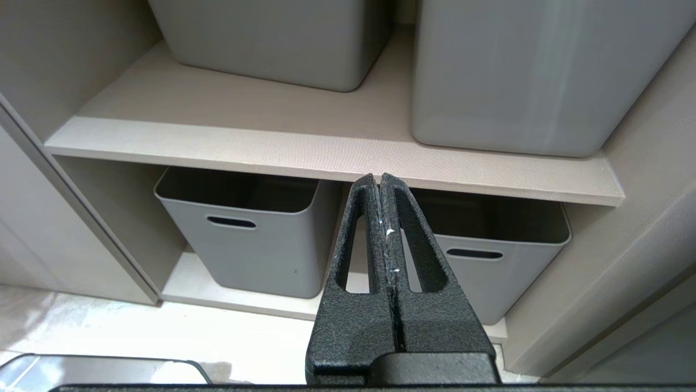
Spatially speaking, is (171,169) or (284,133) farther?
(171,169)

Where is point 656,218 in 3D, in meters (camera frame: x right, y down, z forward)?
(0.329, 0.026, 0.374)

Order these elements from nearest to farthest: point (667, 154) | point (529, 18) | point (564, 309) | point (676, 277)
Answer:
1. point (529, 18)
2. point (667, 154)
3. point (676, 277)
4. point (564, 309)

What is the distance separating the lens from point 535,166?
0.435 meters

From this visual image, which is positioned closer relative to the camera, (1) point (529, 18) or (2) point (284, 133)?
(1) point (529, 18)

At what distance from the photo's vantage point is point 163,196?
0.562m

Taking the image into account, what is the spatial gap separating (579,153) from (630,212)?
8.7 centimetres

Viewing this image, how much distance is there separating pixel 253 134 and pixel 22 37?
291 mm

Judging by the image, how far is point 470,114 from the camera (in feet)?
1.344

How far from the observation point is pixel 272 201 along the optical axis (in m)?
0.831

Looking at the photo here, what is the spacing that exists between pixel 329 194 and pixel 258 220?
13.8 centimetres

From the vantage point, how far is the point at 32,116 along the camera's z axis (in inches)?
17.48

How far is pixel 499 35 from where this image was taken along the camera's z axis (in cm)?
33.4

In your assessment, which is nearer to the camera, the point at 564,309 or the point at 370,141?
the point at 370,141

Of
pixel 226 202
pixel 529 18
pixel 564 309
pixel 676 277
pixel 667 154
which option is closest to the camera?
pixel 529 18

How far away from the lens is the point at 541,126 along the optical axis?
409 mm

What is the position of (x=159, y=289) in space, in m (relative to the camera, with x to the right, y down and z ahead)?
(-0.404, 0.201, 0.745)

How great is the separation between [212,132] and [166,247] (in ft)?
1.306

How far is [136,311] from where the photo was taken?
0.769m

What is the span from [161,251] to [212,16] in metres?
0.484

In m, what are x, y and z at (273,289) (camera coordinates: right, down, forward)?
(-0.158, 0.197, 0.736)

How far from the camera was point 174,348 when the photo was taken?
2.347 feet

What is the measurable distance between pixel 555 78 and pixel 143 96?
55.8 centimetres
